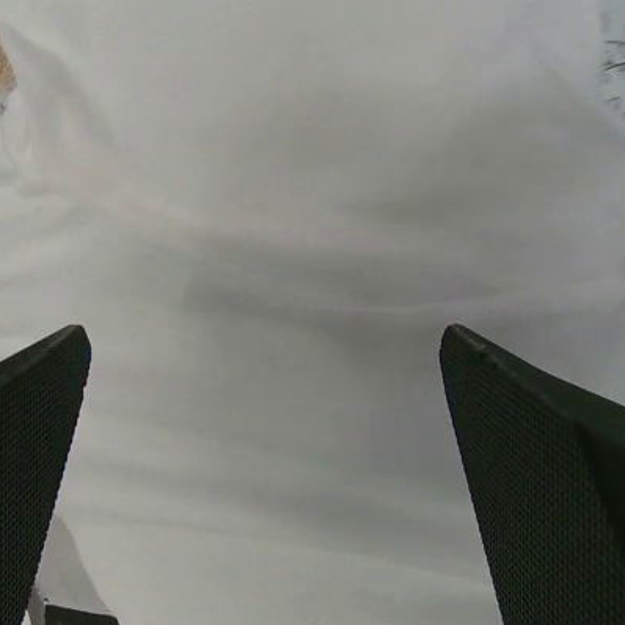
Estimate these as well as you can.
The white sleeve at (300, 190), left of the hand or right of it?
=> The white sleeve at (300, 190)? right.
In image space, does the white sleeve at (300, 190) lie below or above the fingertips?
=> The white sleeve at (300, 190) appears above the fingertips in the image.
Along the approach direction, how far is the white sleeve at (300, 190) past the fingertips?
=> 65mm from the fingertips.
